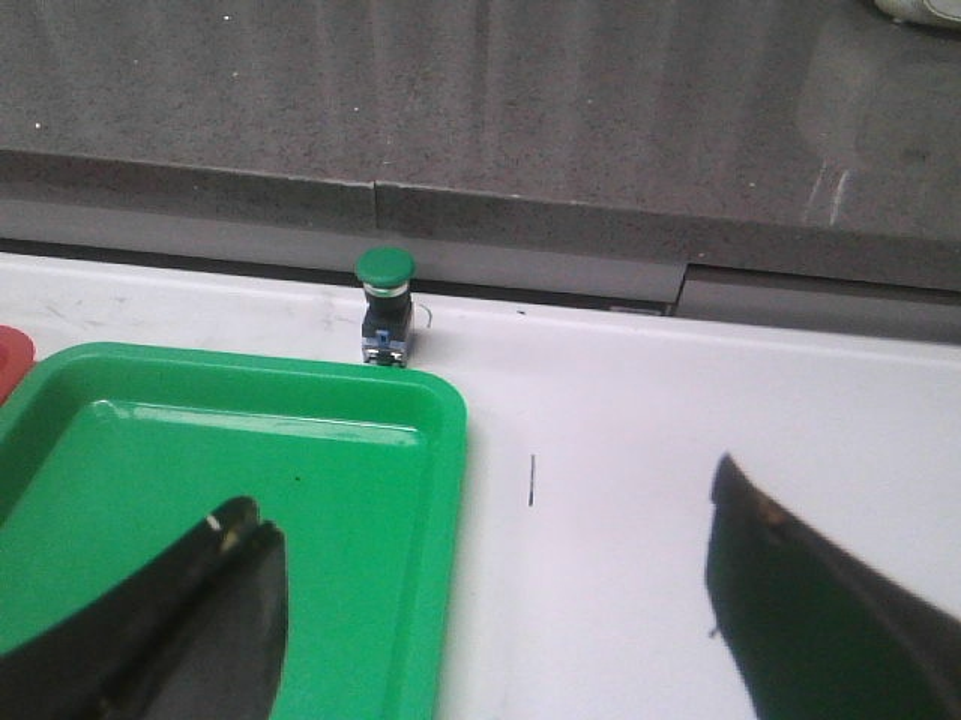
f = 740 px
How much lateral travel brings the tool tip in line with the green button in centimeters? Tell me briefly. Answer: Roughly 6.5 centimetres to the left.
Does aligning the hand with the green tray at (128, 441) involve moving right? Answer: no
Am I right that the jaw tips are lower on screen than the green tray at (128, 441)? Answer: Yes.
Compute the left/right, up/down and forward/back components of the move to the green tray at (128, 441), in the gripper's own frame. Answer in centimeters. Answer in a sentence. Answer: It's 21.2 centimetres to the left, 14.0 centimetres down and 29.5 centimetres forward in the gripper's frame.
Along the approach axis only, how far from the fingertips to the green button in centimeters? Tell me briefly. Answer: Looks like 35.8 centimetres.
